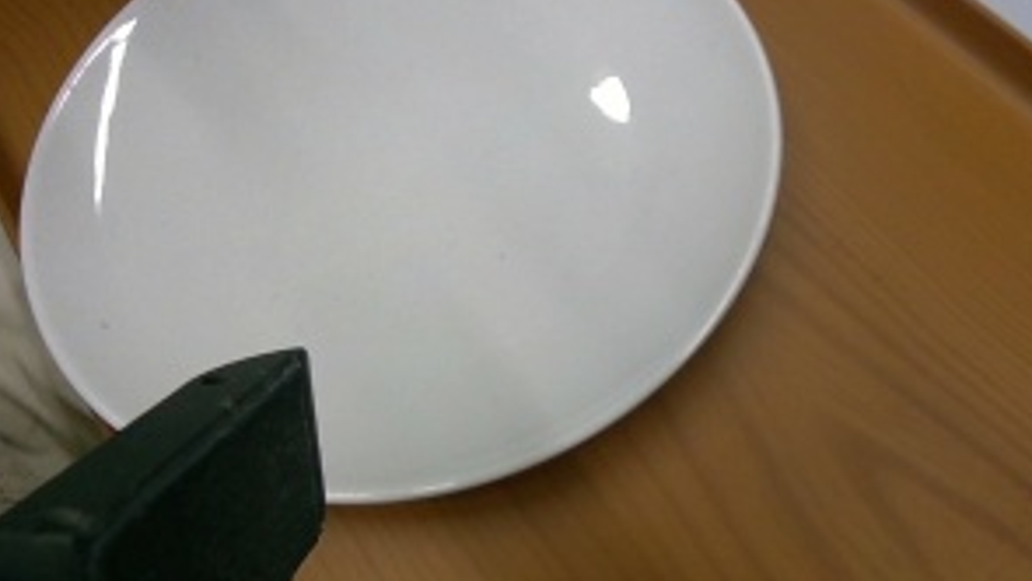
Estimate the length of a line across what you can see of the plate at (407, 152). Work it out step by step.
True span ≈ 20.3 cm
Edges: (22, 206), (771, 206)
Apparent span = 771 − 22 = 749 px
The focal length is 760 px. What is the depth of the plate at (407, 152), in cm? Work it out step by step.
Distance = focal length × true span ÷ apparent span = 760 × 20.3 ÷ 749 = 20.6 cm
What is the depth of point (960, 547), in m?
0.174
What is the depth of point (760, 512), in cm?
17.9
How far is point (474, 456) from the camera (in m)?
0.176
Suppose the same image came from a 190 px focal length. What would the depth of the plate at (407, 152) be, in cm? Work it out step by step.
Distance = focal length × true span ÷ apparent span = 190 × 20.3 ÷ 749 = 5.1 cm
